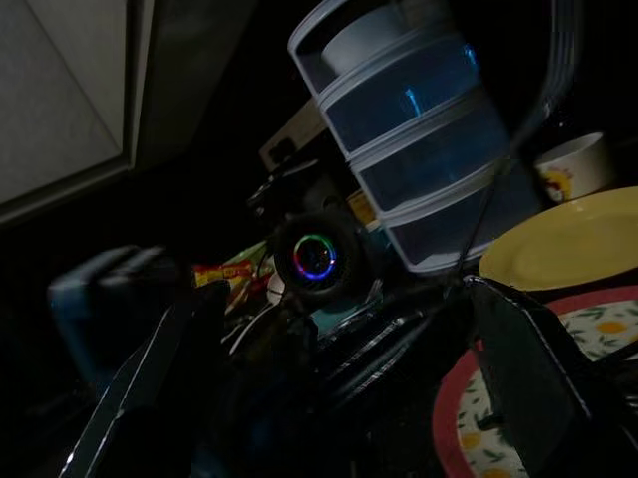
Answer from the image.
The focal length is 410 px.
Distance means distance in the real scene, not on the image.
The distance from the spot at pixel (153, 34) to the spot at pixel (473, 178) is 592 mm.
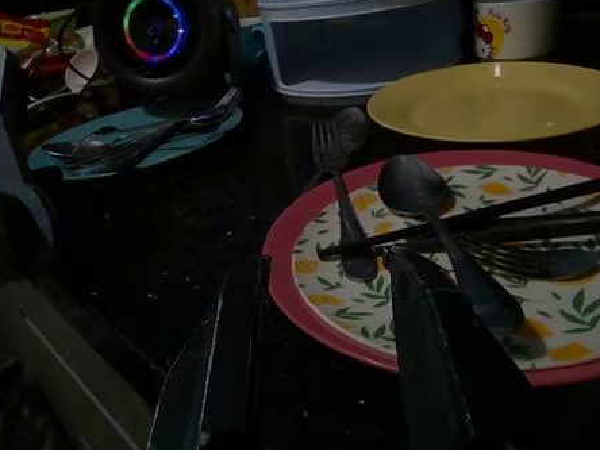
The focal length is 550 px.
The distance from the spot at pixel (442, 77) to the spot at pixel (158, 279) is 350 mm.
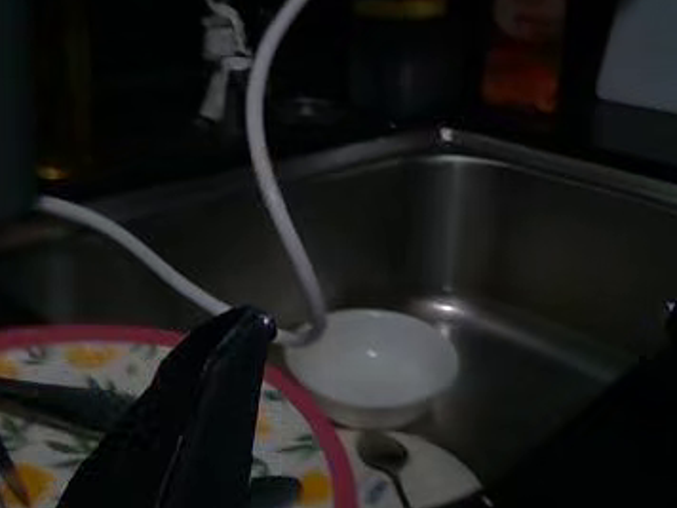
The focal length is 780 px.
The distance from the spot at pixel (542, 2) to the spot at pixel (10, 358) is 634 mm.
